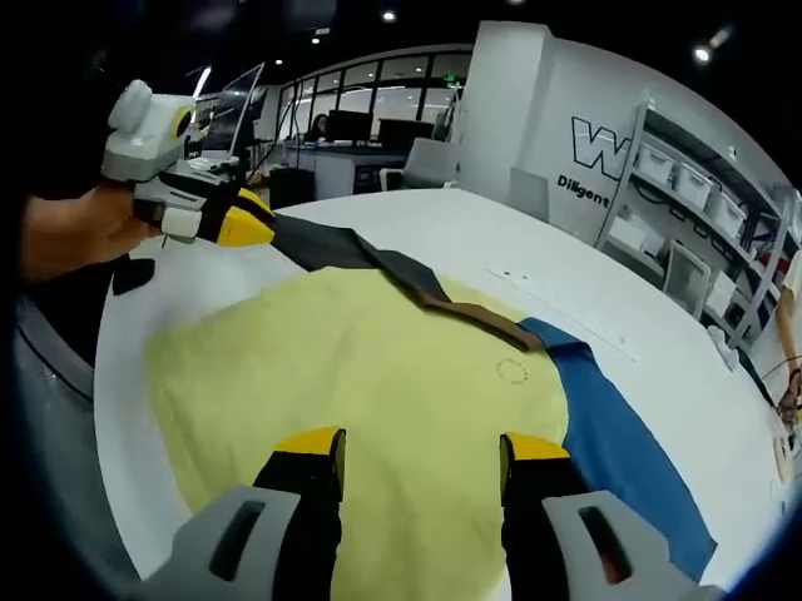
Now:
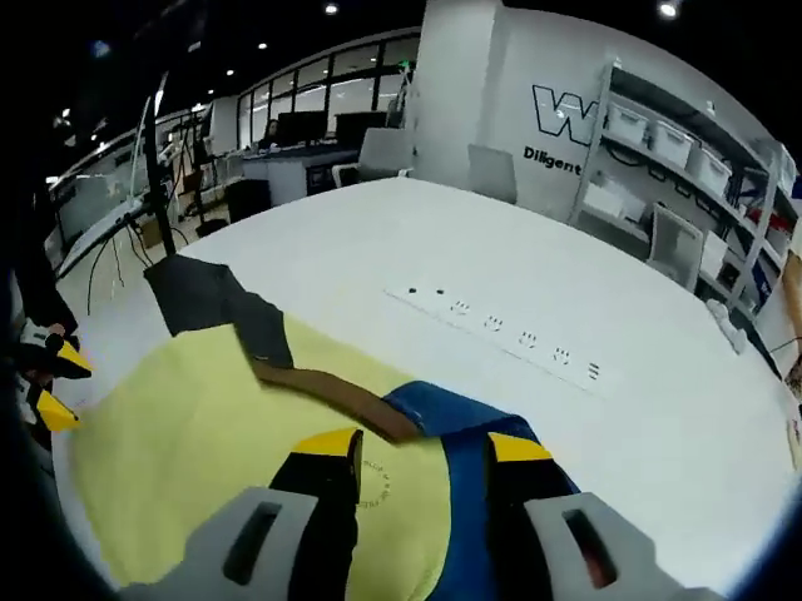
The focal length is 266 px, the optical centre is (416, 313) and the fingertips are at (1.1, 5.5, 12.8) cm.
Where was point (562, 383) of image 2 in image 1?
[603, 342]
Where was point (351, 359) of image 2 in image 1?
[490, 301]
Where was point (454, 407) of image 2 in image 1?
[556, 333]
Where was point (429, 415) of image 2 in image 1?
[545, 335]
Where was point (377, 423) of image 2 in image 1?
[518, 337]
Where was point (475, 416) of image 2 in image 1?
[567, 338]
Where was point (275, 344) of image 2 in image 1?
[432, 286]
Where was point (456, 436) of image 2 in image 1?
[557, 351]
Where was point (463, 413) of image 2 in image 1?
[561, 336]
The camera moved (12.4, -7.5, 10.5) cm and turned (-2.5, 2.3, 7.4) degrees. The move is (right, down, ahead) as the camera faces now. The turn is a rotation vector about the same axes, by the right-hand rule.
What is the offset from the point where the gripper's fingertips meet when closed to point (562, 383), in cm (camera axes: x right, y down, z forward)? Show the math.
In image 1: (603, 342)
Lens distortion: too large to triangulate
Depth: about 22.0 cm
Right of the camera: about 13.9 cm
Down from the camera: about 6.7 cm
From the fingertips = (right, down, depth) - fingertips = (13.9, 6.7, 22.0) - (1.1, 5.5, 12.8) = (12.8, 1.2, 9.2) cm
If I closed now, would that point be between the fingertips? no
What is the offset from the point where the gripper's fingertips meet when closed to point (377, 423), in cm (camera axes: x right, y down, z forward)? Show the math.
In image 1: (518, 337)
Lens distortion: too large to triangulate
Depth: about 17.0 cm
Right of the camera: about -2.6 cm
Down from the camera: about 7.6 cm
From the fingertips = (right, down, depth) - fingertips = (-2.6, 7.6, 17.0) - (1.1, 5.5, 12.8) = (-3.7, 2.1, 4.2) cm
If I closed now, would that point be between the fingertips? no
